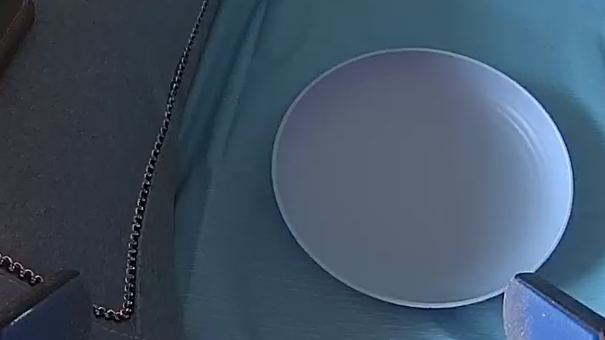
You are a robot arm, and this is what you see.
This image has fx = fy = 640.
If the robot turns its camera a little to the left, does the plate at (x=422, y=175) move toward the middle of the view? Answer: no
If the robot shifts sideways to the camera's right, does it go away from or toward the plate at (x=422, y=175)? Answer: toward
